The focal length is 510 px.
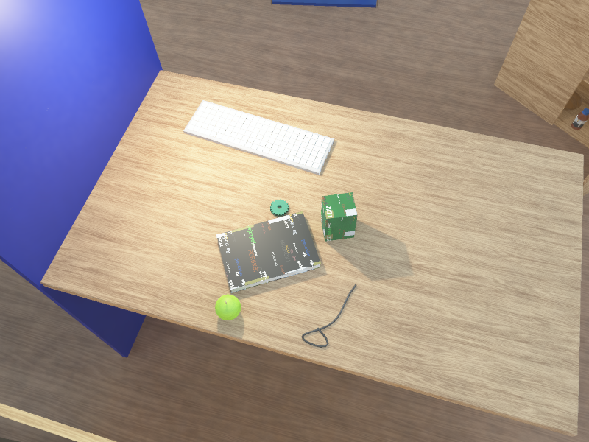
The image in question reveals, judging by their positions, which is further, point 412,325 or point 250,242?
point 250,242

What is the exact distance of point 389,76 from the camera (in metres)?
2.617

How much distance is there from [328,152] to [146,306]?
65.7cm

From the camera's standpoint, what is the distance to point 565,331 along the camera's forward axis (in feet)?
3.990

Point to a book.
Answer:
(267,251)

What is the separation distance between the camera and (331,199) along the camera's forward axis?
127.2 cm

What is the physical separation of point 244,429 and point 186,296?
2.516ft

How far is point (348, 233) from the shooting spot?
1327 mm

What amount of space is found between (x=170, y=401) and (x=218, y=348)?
252 mm

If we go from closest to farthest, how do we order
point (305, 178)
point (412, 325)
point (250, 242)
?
point (412, 325)
point (250, 242)
point (305, 178)

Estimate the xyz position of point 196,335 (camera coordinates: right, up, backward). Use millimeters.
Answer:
(-382, -445, -1983)

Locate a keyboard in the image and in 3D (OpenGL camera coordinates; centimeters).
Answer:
(260, 136), at (-10.1, 24.9, -150.6)

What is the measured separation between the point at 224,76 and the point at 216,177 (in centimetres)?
134.8

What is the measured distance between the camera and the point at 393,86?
8.472ft

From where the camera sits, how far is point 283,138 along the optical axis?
1501 mm

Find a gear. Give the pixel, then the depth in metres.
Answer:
(279, 211), 1.389 metres

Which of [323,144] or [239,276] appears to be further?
[323,144]

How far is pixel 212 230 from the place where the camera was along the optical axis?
1.375 meters

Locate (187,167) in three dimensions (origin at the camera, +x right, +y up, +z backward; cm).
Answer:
(-31.0, 15.5, -147.9)

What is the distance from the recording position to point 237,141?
4.917ft
